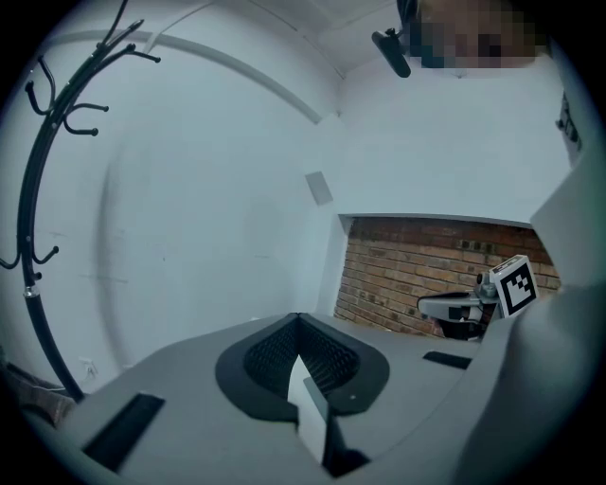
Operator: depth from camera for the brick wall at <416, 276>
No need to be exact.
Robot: Somewhere near 66 centimetres.
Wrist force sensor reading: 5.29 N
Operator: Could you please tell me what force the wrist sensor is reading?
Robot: The wrist force sensor is reading 5.29 N.
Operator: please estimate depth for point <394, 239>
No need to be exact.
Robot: Looks like 79 centimetres.
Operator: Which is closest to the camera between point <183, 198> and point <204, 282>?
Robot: Should be point <183, 198>.
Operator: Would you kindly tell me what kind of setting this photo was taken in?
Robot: It was taken indoors, in a room with pale walls and a section of exposed brick.
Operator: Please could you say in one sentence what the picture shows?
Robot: The picture shows a fisheye view past a grey and black gripper into a pale-walled room with a black coat stand, a brick section and a device carrying a square marker.
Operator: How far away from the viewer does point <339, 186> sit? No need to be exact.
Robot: The depth is 95 centimetres.
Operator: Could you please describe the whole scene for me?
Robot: This is a wide fisheye view of a room with pale walls, with a black stand with curved hooks on the left and an area of brown brick on the right. A grey gripper with dark, textured pads fills the lower part of the view, and a device bearing a black-and-white square marker is visible on the right. At the top, part of a person's face appears, blurred by pixelation.
